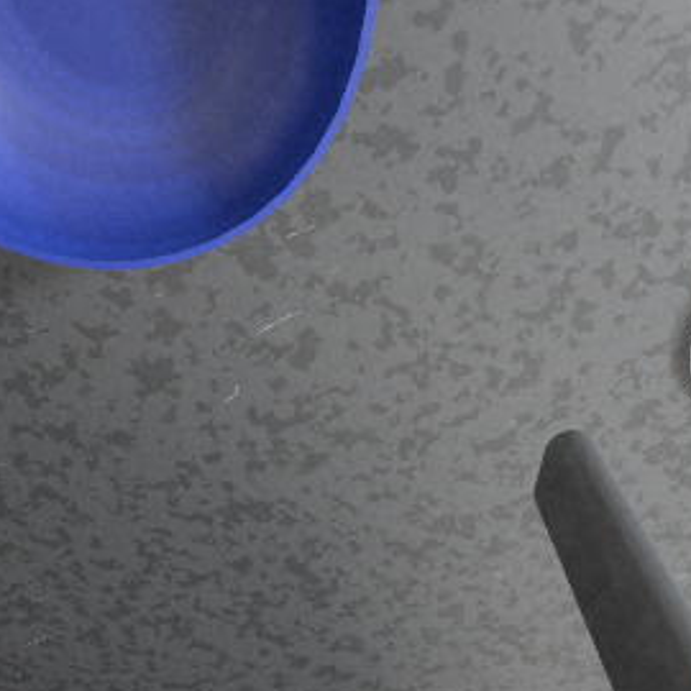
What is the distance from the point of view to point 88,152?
22.6cm

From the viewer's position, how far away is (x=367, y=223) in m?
0.257

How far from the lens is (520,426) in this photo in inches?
12.24

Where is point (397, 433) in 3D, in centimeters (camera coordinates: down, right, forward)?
(4.2, 2.4, 31.0)

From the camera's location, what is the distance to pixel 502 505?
0.337 m

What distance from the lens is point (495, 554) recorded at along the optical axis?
1.165 feet

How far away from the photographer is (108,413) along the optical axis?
0.975 feet

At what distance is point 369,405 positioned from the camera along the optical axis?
0.988ft

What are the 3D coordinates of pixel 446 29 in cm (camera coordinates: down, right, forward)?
(-10.3, 3.3, 22.4)

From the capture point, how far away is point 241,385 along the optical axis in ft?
0.959

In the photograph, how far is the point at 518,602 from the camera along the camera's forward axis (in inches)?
14.83

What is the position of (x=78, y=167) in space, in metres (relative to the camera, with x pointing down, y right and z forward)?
(-0.061, -0.093, 0.224)
